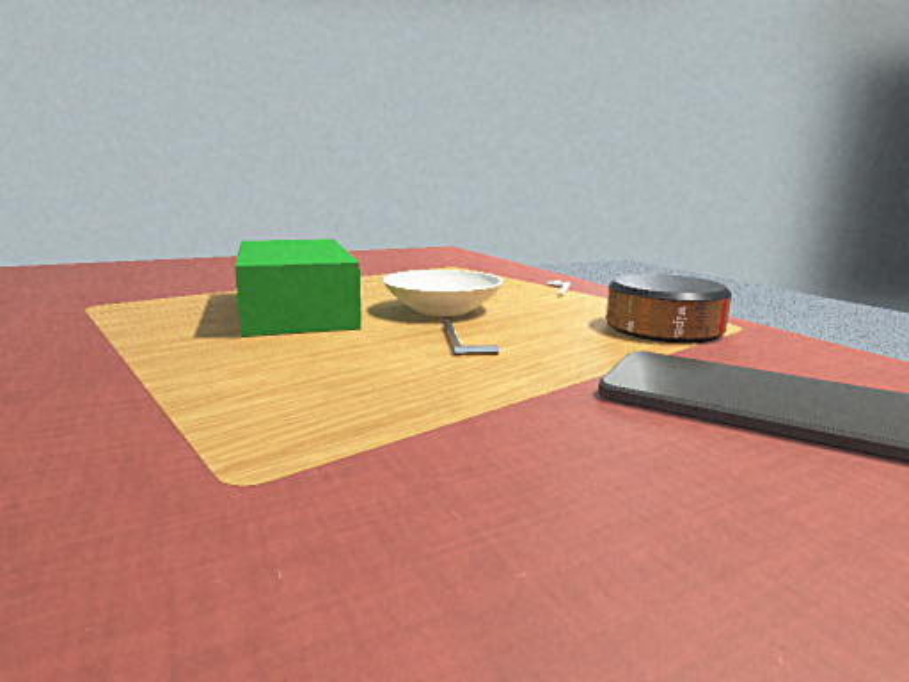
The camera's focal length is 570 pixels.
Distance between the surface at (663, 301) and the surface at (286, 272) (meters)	0.25
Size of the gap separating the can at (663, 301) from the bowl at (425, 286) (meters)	0.08
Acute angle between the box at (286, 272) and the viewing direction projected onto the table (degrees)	18
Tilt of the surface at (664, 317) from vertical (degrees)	0
